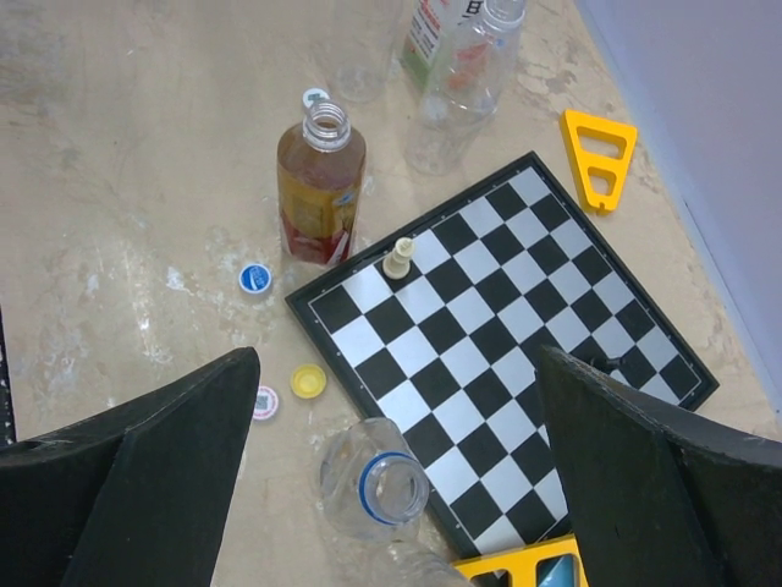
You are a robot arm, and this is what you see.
[request] In gripper-forward terms, how far away is the blue cap at column 257, row 275 from the tips? Use a full sentence.
[reply] The approach-axis offset between the TCP and the blue cap at column 257, row 275 is 22 centimetres.
[request] With 30 centimetres more along my pointing direction, would I still be short of the yellow cap at column 308, row 379? (yes/no)
[reply] No.
[request] whats the distance gripper tips -> the amber-brown bottle
Use a full sentence.
[reply] The Euclidean distance from the gripper fingertips to the amber-brown bottle is 21 centimetres.
[request] how far is the yellow cap at column 308, row 379 off the gripper centerline, left or right? Use a full sentence.
[reply] Relative to the jaws, the side-to-side position of the yellow cap at column 308, row 379 is 8 centimetres to the left.
[request] how far sideways is the blue cap at column 257, row 275 from the tool tip
Use a full sentence.
[reply] In the left-right direction, the blue cap at column 257, row 275 is displaced from the claw by 13 centimetres to the left.
